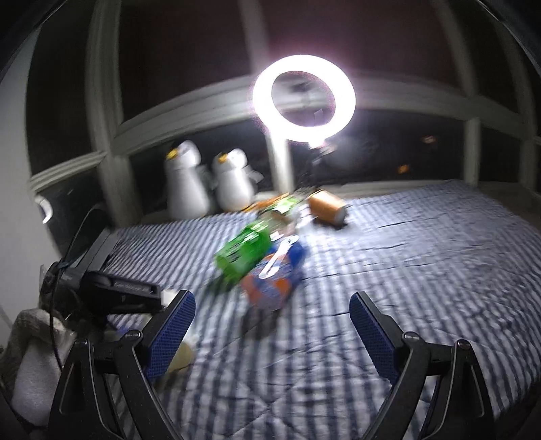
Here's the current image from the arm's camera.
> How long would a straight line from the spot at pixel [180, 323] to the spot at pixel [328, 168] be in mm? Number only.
749
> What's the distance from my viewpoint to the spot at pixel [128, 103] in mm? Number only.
598
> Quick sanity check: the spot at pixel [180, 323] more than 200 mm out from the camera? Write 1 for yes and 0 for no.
0
